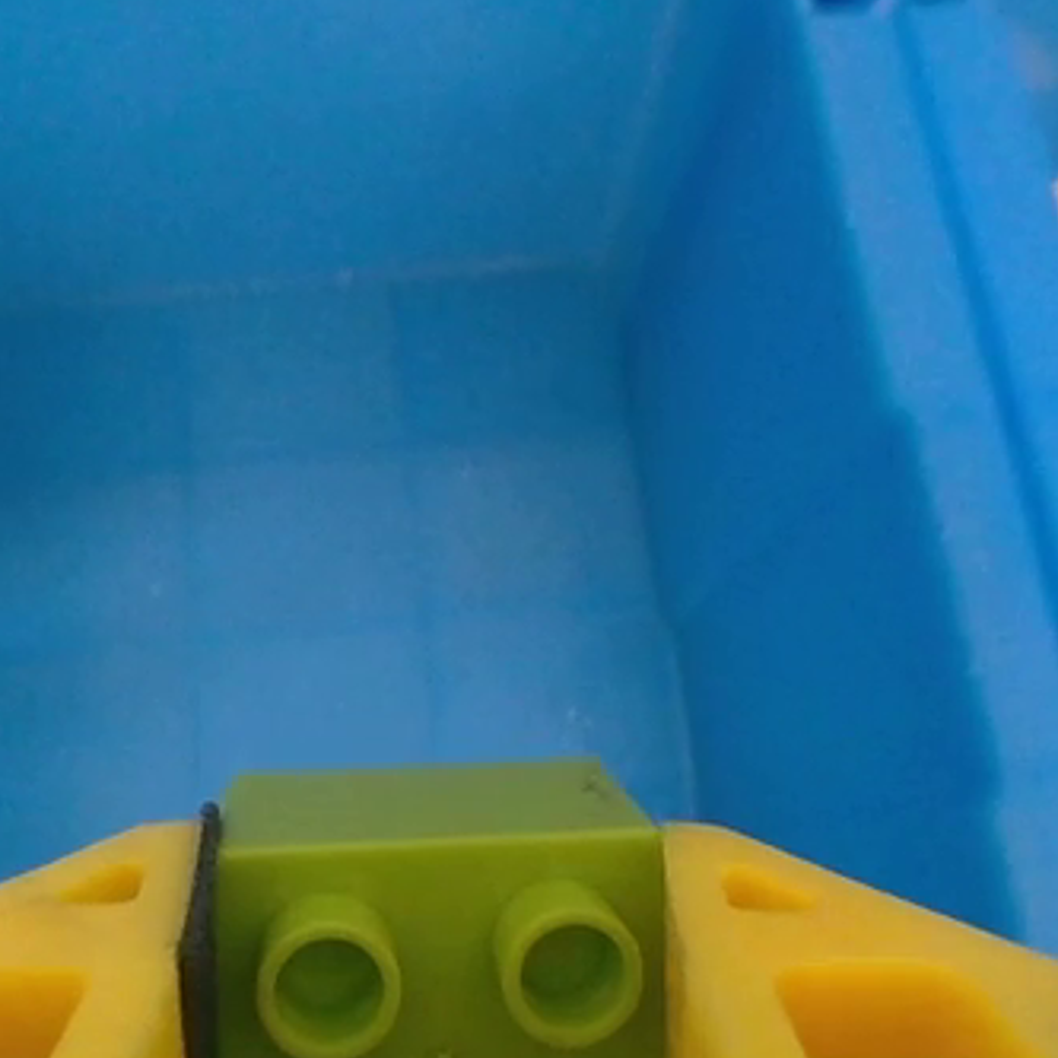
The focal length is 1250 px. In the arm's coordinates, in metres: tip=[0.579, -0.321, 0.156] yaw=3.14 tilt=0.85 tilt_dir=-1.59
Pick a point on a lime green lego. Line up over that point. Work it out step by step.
Lime green lego: at (440, 894)
Going straight down, the gripper lands at: (430, 903)
Gap right in the picture ~ 0.000 m
Gap up in the picture ~ 0.000 m
Picture right, in the arm's axes = (cos(yaw), sin(yaw)) = (cos(3.14), sin(3.14)) = (-1.000, 0.002)
Picture up, in the arm's axes = (-sin(yaw), cos(yaw)) = (-0.002, -1.000)
Move = gap right * picture right + gap up * picture up = 0.000 * (-1.000, 0.002) + 0.000 * (-0.002, -1.000) = (0.000, 0.000) m
New position = tip + move = (0.579, -0.321) + (0.000, 0.000) = (0.579, -0.321) m
Distance to move = sqrt(0.000**2 + 0.000**2) = 0.000 m
Lined up before the move (within 0.02 m)? 0.000 < 0.02, so yes
